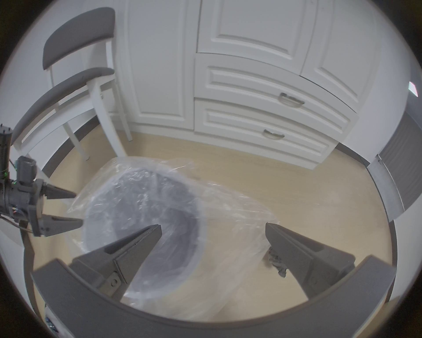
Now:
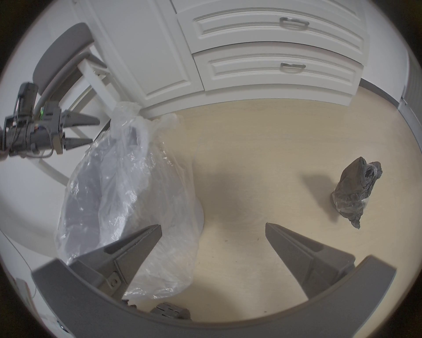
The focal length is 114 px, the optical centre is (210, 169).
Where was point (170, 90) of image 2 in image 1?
[164, 118]
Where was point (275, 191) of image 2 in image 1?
[227, 238]
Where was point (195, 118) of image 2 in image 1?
[179, 152]
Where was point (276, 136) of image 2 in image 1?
[240, 191]
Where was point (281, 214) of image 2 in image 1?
[228, 255]
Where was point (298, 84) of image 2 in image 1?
[273, 148]
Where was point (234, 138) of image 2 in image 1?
[206, 185]
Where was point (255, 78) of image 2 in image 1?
[239, 135]
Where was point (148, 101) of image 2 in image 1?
[140, 119]
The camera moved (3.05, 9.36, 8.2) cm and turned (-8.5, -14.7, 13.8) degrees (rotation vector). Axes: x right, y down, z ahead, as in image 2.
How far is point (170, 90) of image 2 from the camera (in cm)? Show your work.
Same point in image 1: (164, 118)
Lens distortion: too large to triangulate
Depth: about 49.4 cm
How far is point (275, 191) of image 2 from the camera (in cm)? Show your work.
Same point in image 1: (227, 238)
Lens distortion: too large to triangulate
Depth: about 26.6 cm
